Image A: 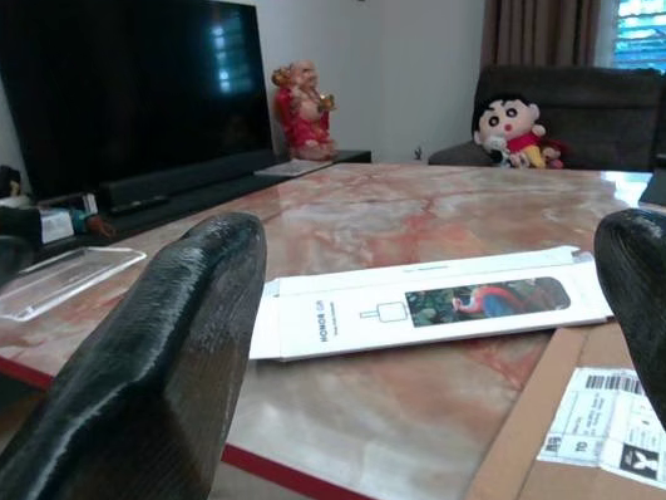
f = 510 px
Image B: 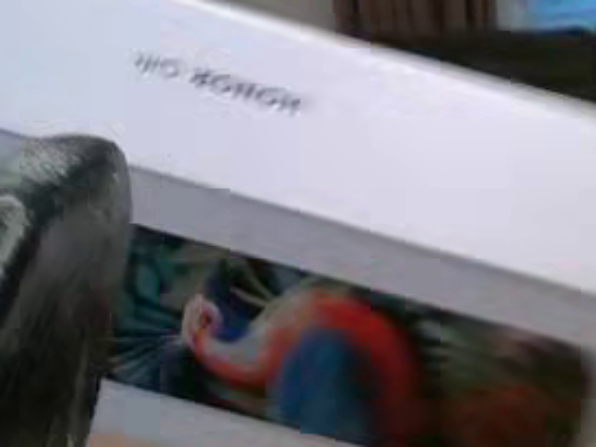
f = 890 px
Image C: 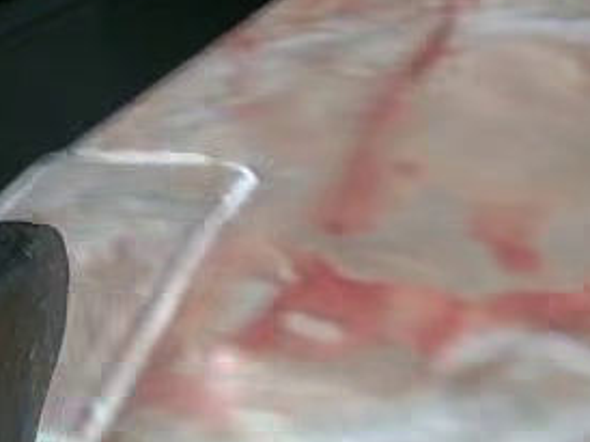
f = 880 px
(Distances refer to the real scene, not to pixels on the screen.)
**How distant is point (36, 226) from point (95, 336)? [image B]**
2.1 centimeters

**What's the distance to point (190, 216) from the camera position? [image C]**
38.0 centimeters

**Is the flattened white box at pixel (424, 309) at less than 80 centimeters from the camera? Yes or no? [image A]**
yes

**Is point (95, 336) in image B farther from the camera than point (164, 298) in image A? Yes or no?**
yes

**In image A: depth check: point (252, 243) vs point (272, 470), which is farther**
point (272, 470)

